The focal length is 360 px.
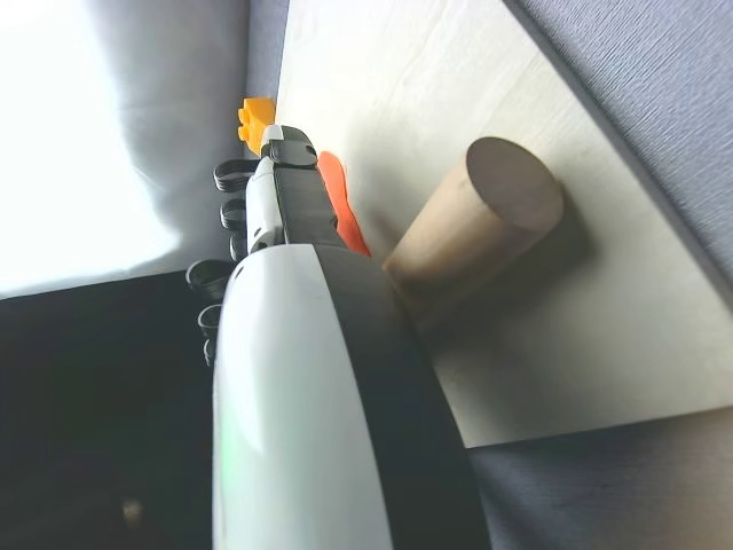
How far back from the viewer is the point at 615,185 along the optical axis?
0.077m

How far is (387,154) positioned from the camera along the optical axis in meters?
0.144

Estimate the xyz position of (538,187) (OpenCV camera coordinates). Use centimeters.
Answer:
(3.5, -2.6, 7.9)

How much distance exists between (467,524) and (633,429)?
0.067 meters

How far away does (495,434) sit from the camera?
13.2cm

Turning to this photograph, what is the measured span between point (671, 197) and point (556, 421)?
66 millimetres

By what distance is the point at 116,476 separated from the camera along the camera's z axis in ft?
1.557

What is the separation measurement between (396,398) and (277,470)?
22 mm

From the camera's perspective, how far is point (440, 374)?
153mm

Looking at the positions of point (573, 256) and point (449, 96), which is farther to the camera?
point (449, 96)

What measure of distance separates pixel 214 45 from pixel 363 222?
0.220m

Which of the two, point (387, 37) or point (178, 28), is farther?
point (178, 28)

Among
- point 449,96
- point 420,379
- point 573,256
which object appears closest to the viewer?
point 420,379

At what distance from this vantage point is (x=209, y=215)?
42.3cm

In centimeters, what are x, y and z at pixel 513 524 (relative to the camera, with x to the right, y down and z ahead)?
(5.5, 9.0, 14.5)

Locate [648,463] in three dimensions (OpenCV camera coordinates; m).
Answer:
(0.070, 0.041, 0.091)

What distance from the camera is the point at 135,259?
438 mm

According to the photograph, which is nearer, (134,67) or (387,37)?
(387,37)

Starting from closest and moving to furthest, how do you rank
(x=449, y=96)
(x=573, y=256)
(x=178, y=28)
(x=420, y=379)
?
(x=420, y=379) → (x=573, y=256) → (x=449, y=96) → (x=178, y=28)

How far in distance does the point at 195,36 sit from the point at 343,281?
0.297 m

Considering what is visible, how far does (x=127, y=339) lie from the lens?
0.484 m

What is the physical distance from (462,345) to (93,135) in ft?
1.173

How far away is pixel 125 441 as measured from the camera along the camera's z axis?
48.6 centimetres
